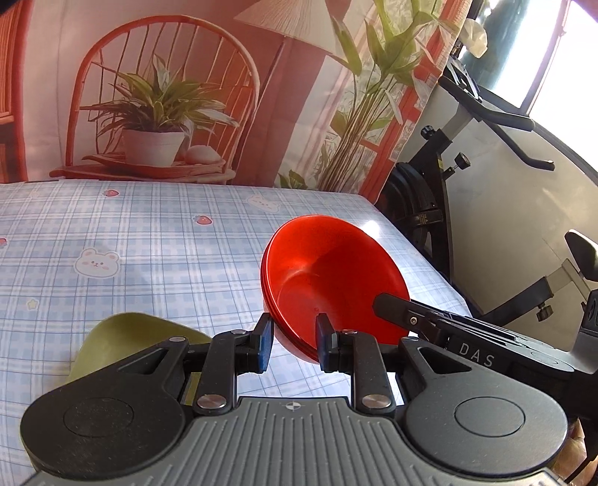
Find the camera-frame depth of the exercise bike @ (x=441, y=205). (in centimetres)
77.4
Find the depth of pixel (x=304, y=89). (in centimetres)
54.0
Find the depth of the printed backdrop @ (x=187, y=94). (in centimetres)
45.0
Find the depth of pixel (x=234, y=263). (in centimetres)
37.5
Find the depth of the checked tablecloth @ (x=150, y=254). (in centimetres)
33.4
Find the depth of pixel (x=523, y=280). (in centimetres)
75.2
